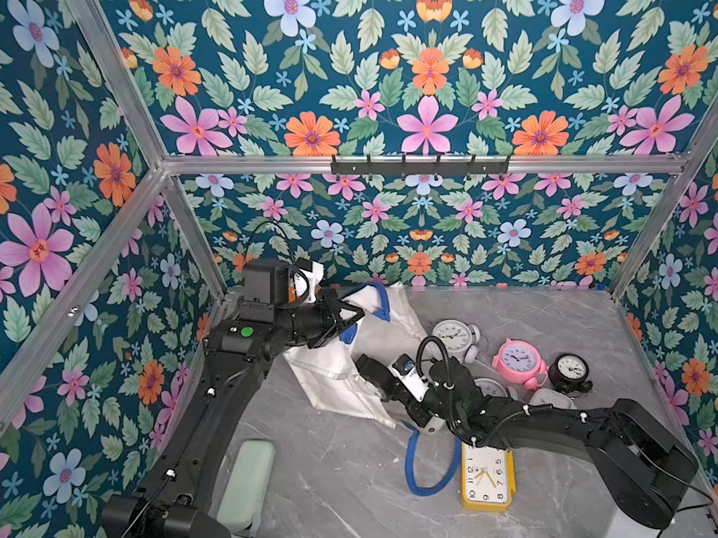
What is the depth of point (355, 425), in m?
0.965
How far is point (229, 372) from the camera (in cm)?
49.8
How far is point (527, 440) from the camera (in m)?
0.619
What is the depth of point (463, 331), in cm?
108.1
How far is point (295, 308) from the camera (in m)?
0.642
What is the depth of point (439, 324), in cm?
108.5
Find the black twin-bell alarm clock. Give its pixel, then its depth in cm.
(566, 373), 100.7 cm
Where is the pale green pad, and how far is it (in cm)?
(246, 487), 84.7 cm
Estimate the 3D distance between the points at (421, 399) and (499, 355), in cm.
32.7
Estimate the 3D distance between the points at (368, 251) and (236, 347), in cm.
70.4
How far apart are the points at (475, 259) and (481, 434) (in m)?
0.638
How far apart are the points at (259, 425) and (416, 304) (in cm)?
53.1
